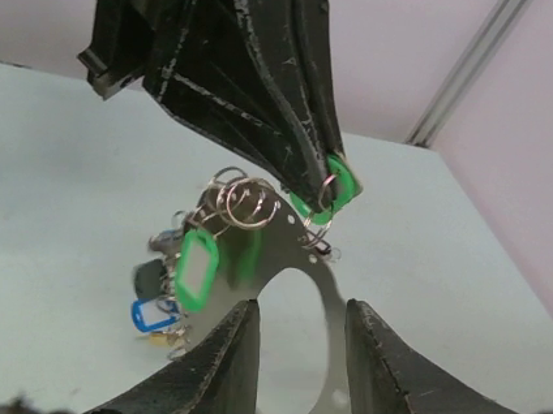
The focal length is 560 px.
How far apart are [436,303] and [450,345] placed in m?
0.060

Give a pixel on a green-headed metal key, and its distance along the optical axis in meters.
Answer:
(343, 182), 0.224 meters

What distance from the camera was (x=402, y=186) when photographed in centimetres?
81.9

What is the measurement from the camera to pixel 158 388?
85mm

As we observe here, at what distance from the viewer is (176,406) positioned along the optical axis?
3.01 inches

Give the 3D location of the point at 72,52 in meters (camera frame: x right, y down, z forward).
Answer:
(-0.260, -0.196, 0.746)

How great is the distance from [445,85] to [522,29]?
0.146 m

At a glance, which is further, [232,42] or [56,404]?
[56,404]

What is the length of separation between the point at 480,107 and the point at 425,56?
0.120m

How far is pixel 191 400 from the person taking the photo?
0.080 meters

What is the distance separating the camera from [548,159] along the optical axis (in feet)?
2.540

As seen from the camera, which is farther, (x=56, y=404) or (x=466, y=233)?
(x=466, y=233)

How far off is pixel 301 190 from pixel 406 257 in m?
0.496

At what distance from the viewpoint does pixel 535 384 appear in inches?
24.06

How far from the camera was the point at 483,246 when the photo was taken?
0.788 m

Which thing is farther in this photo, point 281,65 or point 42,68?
point 42,68

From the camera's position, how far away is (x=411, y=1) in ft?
2.690

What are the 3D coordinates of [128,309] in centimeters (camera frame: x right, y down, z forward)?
(-12.5, 8.7, 47.8)
